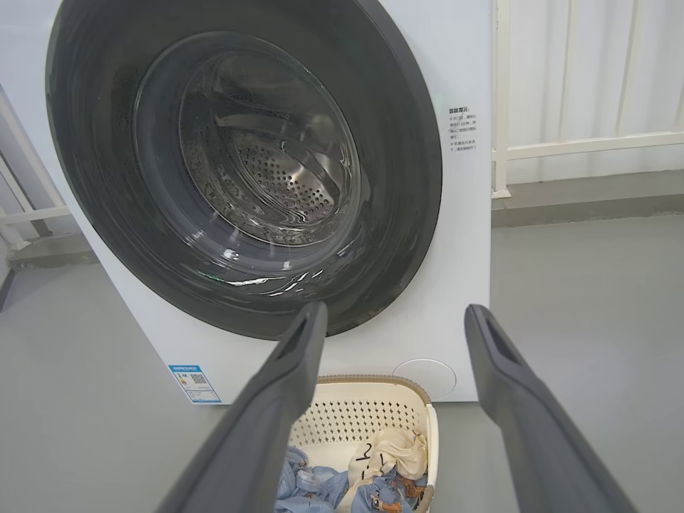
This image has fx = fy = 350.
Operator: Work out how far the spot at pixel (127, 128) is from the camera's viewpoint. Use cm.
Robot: 44.1 cm
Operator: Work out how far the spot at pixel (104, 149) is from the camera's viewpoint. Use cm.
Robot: 44.7 cm
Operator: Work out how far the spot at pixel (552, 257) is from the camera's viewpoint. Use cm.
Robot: 88.9 cm
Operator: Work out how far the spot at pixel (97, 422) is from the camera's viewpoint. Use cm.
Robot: 74.3 cm
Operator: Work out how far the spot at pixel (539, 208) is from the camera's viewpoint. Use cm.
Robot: 103.9 cm
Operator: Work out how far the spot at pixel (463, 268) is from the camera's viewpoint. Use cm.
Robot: 44.2 cm
